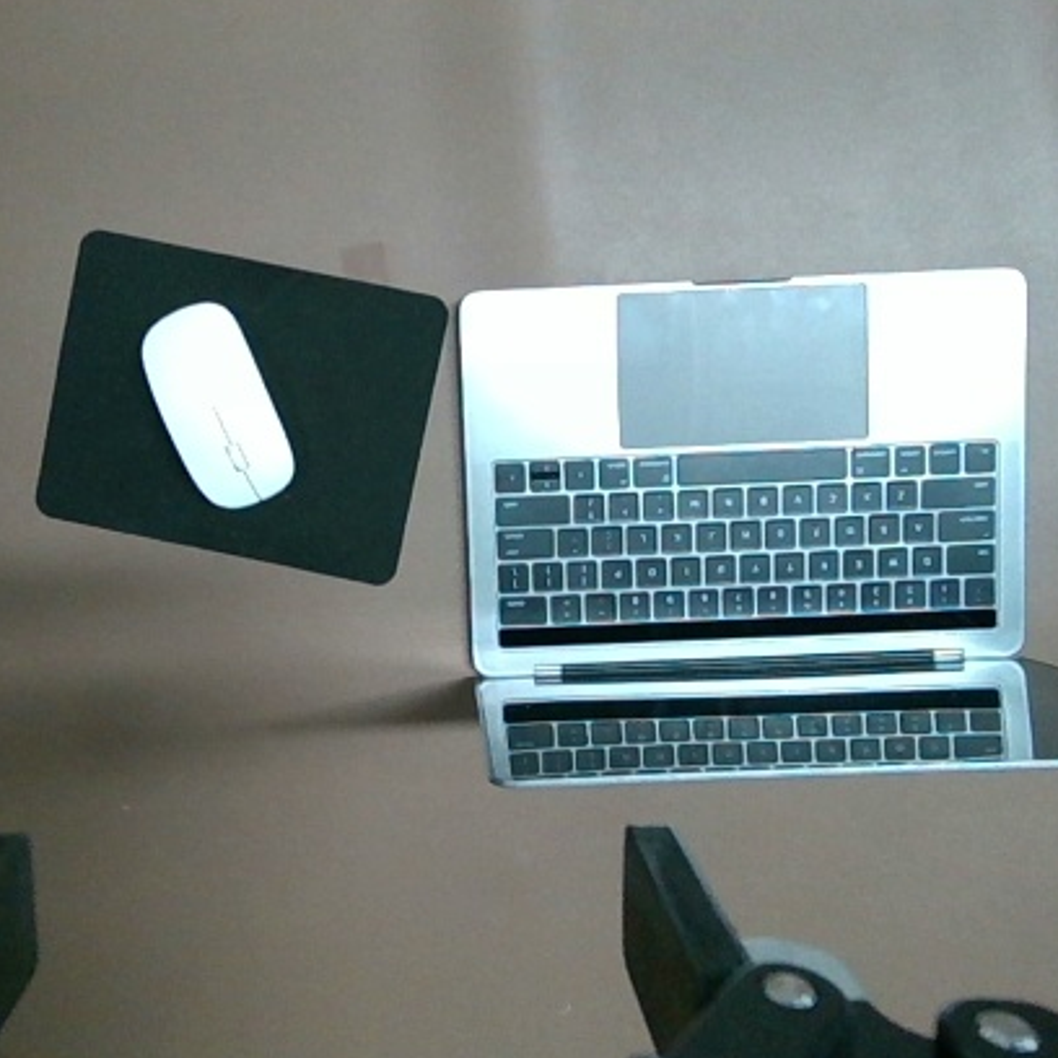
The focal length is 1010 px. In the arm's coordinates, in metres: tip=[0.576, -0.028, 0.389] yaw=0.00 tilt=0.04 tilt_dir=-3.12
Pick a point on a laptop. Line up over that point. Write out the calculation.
Laptop: pixel (742, 493)
Where the gripper would land: (411, 521)
Offset right in the picture ≈ 0.180 m
Offset up in the picture ≈ 0.012 m
Picture right, in the arm's axes = (cos(yaw), sin(yaw)) = (cos(0.00), sin(0.00)) = (1.000, 0.000)
Picture up, in the arm's axes = (-sin(yaw), cos(yaw)) = (0.000, 1.000)
Move = offset right × picture right + offset up × picture up = 0.180 × (1.000, 0.000) + 0.012 × (0.000, 1.000) = (0.180, 0.012) m
Goal = tip + move = (0.576, -0.028) + (0.180, 0.012) = (0.756, -0.016) m
Length of the move = √(0.180² + 0.012²) = 0.180 m
Lined up before moving (within 0.02 m)? 0.180 ≥ 0.02, so no
